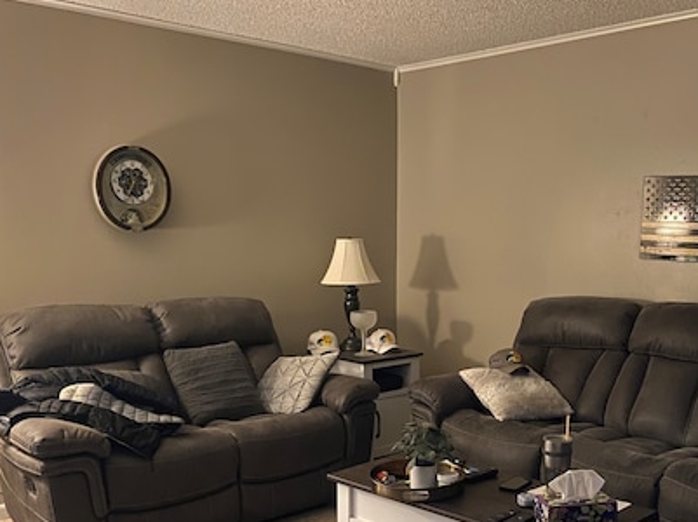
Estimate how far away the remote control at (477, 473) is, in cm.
313.5
